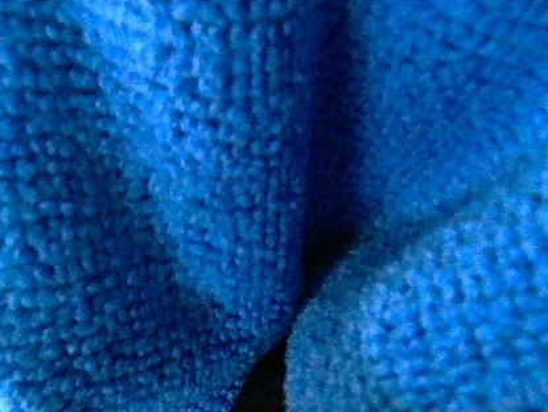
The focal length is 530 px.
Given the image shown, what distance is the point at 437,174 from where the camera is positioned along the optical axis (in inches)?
2.55

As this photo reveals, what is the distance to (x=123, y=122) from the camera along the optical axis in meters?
0.06

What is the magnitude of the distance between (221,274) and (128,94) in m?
0.02

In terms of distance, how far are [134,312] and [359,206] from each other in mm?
32

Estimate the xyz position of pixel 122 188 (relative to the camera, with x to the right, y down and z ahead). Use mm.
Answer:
(-17, -2, 60)

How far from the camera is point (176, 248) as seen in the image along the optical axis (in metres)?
0.06

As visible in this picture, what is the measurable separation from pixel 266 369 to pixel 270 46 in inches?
1.48

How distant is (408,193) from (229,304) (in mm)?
27

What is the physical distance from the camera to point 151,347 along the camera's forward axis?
0.06 meters

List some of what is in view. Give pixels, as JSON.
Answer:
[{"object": "towel", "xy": [173, 128]}]

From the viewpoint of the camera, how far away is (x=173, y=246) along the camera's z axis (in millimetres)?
63

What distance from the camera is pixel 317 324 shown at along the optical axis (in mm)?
65

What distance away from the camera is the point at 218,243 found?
63mm

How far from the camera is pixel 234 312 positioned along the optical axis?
68 millimetres

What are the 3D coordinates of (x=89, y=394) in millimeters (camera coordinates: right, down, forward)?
(-22, 22, 62)
